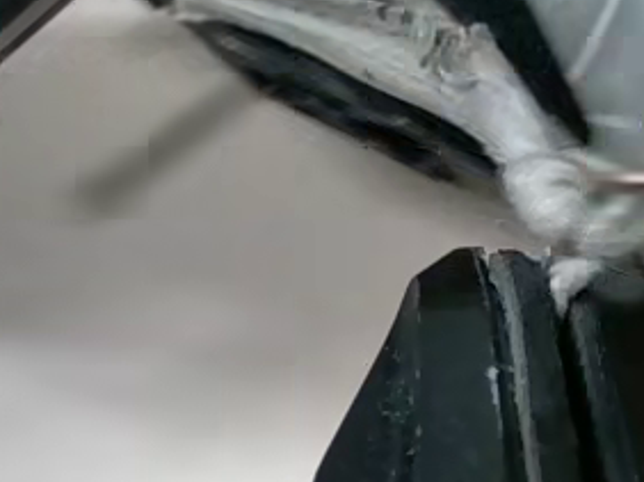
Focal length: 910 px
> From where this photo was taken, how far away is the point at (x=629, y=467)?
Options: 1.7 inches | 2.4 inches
2.4 inches
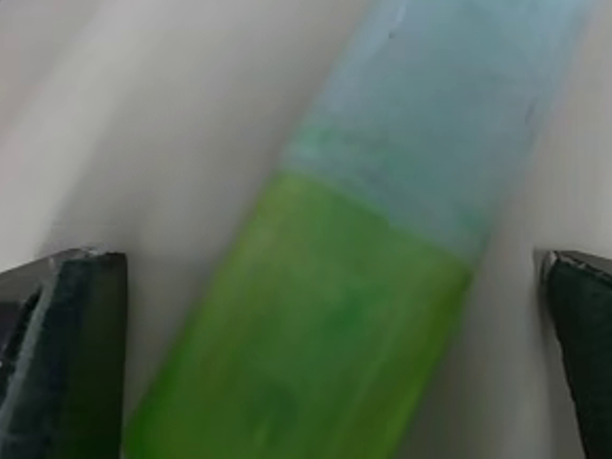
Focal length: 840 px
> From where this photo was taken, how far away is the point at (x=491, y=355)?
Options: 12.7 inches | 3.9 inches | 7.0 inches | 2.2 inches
3.9 inches
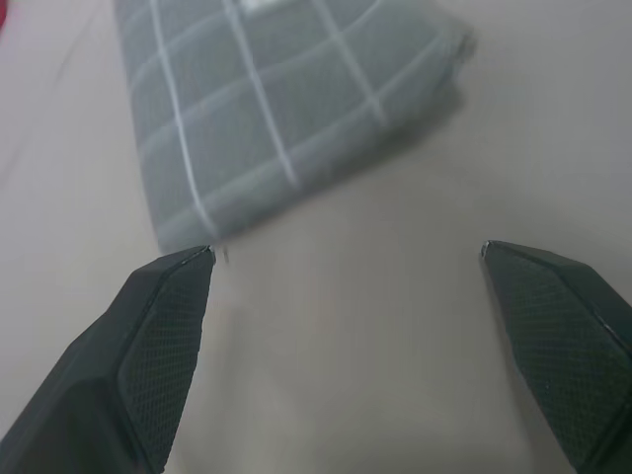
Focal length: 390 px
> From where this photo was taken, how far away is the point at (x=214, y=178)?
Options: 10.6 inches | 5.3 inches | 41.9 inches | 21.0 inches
5.3 inches
